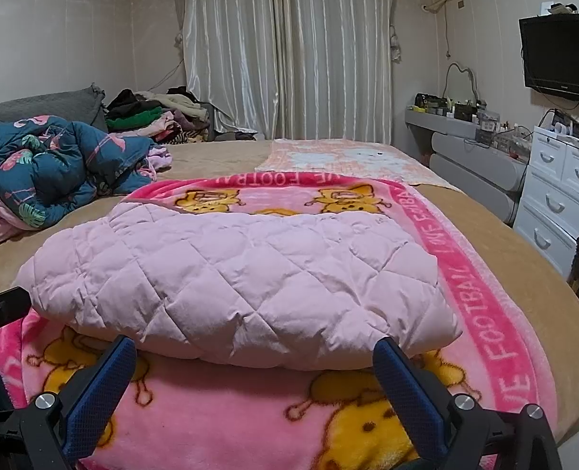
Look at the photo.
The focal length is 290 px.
Operator: Find the difference in distance from the camera, the point at x=180, y=50 versus the point at x=233, y=321. I need it in cm. Number only.
Robot: 226.0
Operator: Where along the depth axis is the point at x=438, y=178, counting from the camera (cm)? Number only.
Robot: 109.5
Operator: Between the point at x=409, y=407 and the point at x=426, y=317, which is nearer the lens?
Robot: point at x=409, y=407
Operator: Which one is closer up, the point at x=250, y=25 or the point at x=308, y=440?
Robot: point at x=308, y=440
